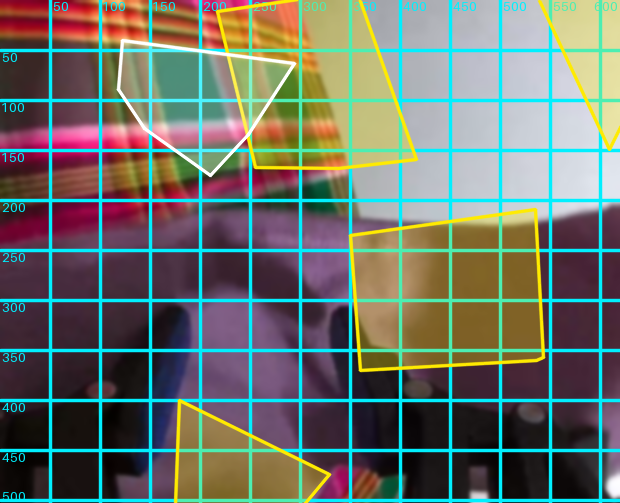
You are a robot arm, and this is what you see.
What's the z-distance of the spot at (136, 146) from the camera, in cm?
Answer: Around 13.1 cm.
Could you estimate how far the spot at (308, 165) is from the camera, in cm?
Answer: Maybe 22.5 cm.
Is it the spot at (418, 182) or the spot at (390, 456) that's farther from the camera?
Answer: The spot at (418, 182) lies farther out.
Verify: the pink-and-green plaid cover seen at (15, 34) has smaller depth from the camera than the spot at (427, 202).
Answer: yes
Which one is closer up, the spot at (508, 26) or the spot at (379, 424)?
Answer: The nearer one is the spot at (379, 424).
